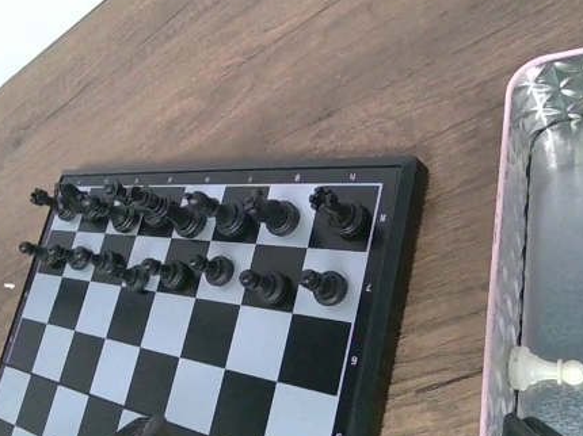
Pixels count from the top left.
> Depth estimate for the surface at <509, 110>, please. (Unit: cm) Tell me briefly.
The estimated depth of the surface at <509, 110> from the camera is 18 cm.
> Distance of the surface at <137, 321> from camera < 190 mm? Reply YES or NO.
NO
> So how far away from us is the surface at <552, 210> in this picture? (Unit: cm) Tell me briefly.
The depth of the surface at <552, 210> is 20 cm.
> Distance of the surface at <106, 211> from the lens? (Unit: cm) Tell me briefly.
The surface at <106, 211> has a depth from the camera of 35 cm.
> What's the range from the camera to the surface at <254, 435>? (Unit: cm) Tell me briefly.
Relative to the camera, the surface at <254, 435> sits at a depth of 23 cm.
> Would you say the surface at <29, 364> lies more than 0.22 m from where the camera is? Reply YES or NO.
YES
